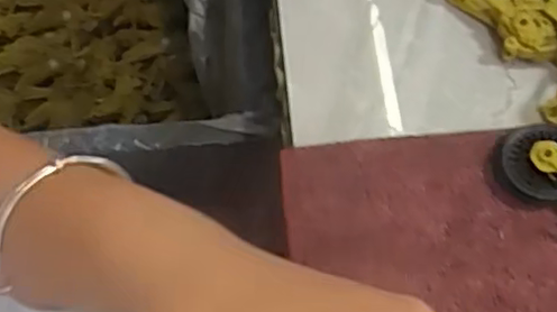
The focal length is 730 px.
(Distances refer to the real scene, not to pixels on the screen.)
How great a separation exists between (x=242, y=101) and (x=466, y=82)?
6.80 inches

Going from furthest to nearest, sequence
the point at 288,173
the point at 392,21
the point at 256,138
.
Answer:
the point at 256,138 > the point at 392,21 > the point at 288,173

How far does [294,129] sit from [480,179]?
0.289ft

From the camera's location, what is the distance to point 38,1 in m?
0.852

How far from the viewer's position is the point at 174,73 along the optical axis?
0.821 m

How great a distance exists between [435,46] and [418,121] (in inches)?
1.92

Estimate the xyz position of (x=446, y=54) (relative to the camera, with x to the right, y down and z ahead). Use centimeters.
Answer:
(8.4, -5.1, 35.9)

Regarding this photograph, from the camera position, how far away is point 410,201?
312mm

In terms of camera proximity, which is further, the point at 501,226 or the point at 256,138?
the point at 256,138

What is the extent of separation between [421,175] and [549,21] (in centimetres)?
10.1

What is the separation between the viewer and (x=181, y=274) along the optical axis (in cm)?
20.6

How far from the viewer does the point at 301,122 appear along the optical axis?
34.3 centimetres

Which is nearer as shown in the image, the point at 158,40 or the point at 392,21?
the point at 392,21

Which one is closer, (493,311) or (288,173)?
(493,311)

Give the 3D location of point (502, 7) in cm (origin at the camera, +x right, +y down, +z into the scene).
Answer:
(10.9, -7.3, 34.9)

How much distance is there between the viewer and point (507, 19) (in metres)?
0.345

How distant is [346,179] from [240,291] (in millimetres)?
127

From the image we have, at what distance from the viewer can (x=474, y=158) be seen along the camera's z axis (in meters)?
0.319

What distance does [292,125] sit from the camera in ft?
1.126

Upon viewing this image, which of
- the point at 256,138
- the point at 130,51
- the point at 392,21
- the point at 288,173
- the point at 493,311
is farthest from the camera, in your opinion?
the point at 130,51

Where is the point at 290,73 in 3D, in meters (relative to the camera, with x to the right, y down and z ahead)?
(0.006, -0.040, 0.357)

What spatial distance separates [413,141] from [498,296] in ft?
0.256

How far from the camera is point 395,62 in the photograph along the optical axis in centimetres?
35.8
